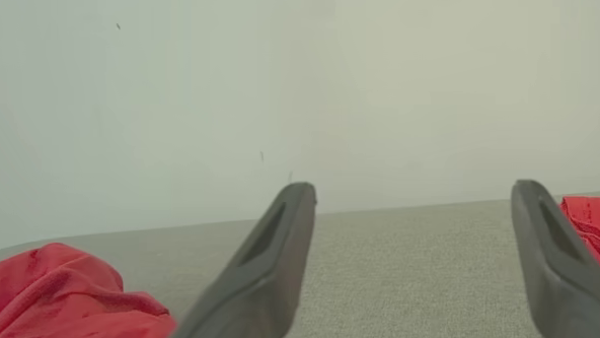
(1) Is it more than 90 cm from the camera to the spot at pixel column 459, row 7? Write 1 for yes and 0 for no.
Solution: 0
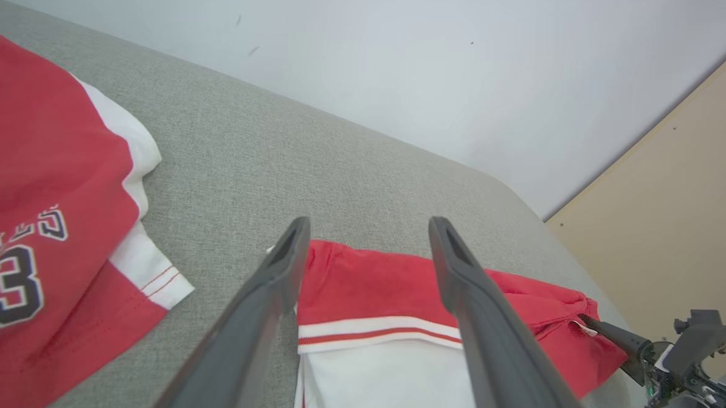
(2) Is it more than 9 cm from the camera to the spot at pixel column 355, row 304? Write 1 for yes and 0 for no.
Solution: 1
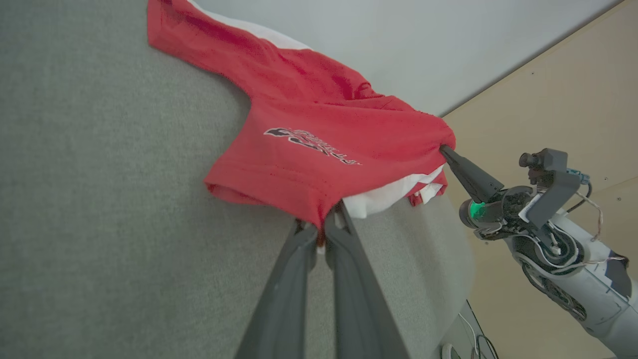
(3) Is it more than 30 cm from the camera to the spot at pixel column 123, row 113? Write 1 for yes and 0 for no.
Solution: 0
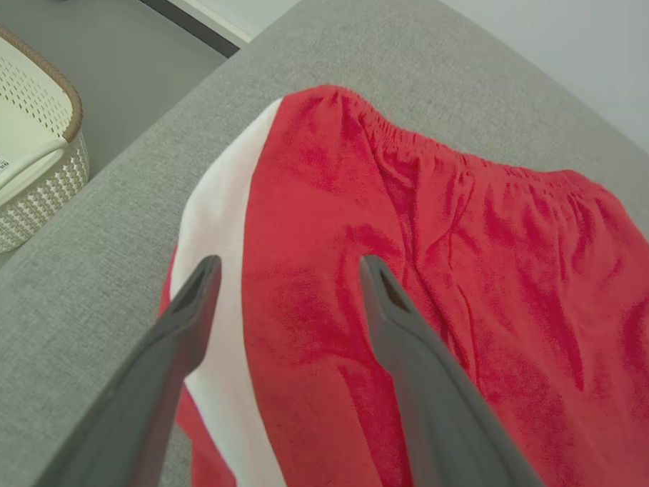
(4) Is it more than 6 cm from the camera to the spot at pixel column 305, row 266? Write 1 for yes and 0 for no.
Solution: 1
